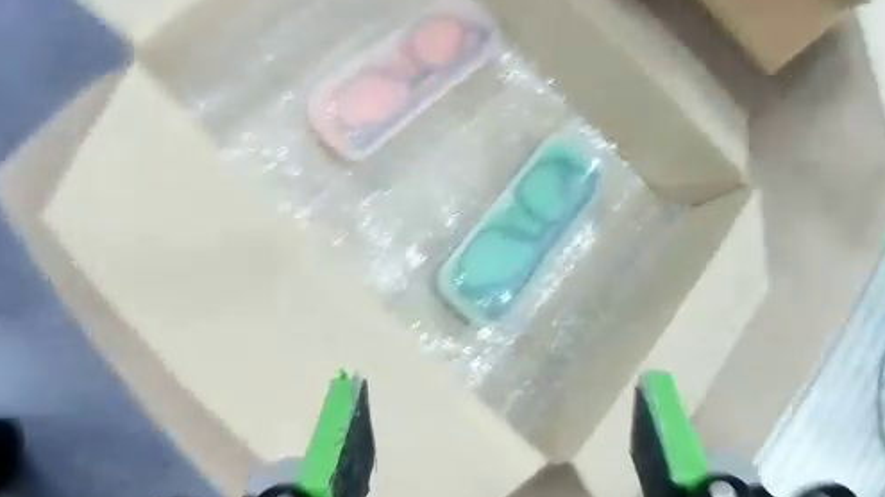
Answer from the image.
1. Give me the width of the mint case at [524, 229], please. Report lengths in cm. Format: JSON
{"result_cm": 5.5}
2. Not the pixel distance, the real one: how far is the mint case at [524, 229] from the pink case at [399, 84]? Report lengths in cm. Format: JSON
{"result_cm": 14.7}
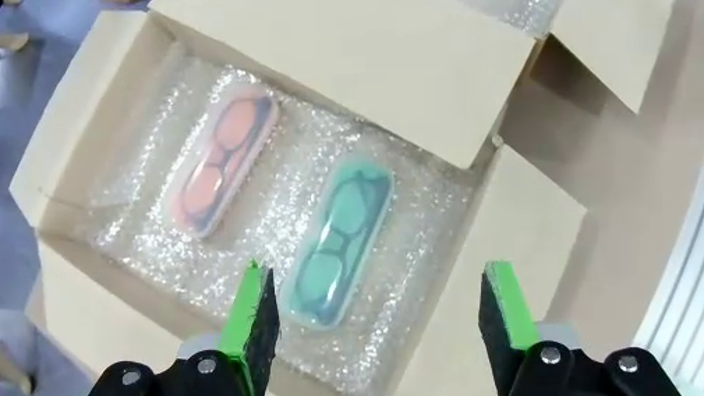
3. Give me the width of the green case at [340, 244], please. Report lengths in cm. Format: JSON
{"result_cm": 5.5}
4. Not the pixel distance, the real one: how far is the green case at [340, 244] from the pink case at [222, 161]? Report lengths in cm. Format: JSON
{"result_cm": 15.4}
